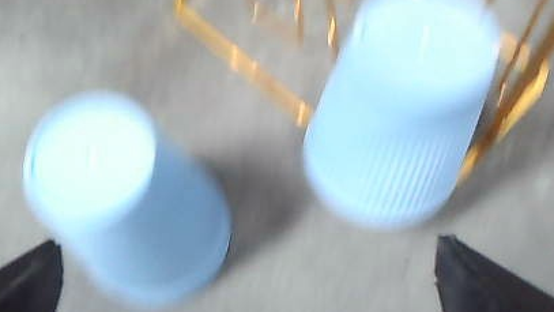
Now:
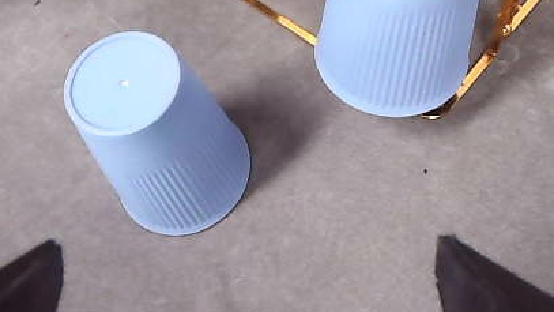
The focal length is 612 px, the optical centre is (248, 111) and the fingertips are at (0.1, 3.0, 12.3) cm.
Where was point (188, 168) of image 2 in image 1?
[160, 243]
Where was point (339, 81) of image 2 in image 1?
[329, 175]
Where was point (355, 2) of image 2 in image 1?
[349, 122]
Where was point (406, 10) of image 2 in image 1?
[401, 137]
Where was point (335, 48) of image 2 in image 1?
[325, 148]
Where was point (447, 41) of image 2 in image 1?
[440, 165]
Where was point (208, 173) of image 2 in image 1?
[183, 247]
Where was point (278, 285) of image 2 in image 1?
out of view
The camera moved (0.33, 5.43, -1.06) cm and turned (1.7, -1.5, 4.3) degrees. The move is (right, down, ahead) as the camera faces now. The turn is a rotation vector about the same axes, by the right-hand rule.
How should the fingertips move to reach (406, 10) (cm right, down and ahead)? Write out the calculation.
Same point in image 1: (401, 137)
Lens distortion: small
Corrected for the turn = (401, 137) rotated by (-1.7, 1.5, -4.3) degrees = (421, 143)
Shift in y = 143 - 10 = 133 px
Pixels from centre = 143 - 111 = 32 px
Depth = (focal length * move down - pixels from centre * move ahead) / shift = (612 * 5.43 - 32 * (-1.06)) / 133 = (3323.16 - (-33.92)) / 133 = 3357.08 / 133 = 25.2 cm
Right of the camera = (x - centre x) * depth / focal length = (406 - 248) * 25.2 / 612 = 6.5 cm
Down from the camera = (y - centre y) * depth / focal length = (10 - 111) * 25.2 / 612 = -4.2 cm
Offset = (right, down, depth) - fingertips = (6.5, -4.2, 25.2) - (0.1, 3.0, 12.3) = (6.4, -7.2, 12.9) cm
Between the fingers? no
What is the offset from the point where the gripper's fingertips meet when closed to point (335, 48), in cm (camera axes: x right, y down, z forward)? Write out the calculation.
Same point in image 1: (325, 148)
Lens distortion: small
Corrected for the turn = (325, 148) rotated by (-1.7, 1.5, -4.3) degrees = (345, 160)
Shift in y = 160 - 48 = 112 px
Pixels from centre = 160 - 111 = 49 px
Depth = (focal length * move down - pixels from centre * move ahead) / shift = (612 * 5.43 - 49 * (-1.06)) / 112 = (3323.16 - (-51.94)) / 112 = 3375.1 / 112 = 30.1 cm
Right of the camera = (x - centre x) * depth / focal length = (335 - 248) * 30.1 / 612 = 4.3 cm
Down from the camera = (y - centre y) * depth / focal length = (48 - 111) * 30.1 / 612 = -3.1 cm
Offset = (right, down, depth) - fingertips = (4.3, -3.1, 30.1) - (0.1, 3.0, 12.3) = (4.2, -6.1, 17.8) cm
Between the fingers? no
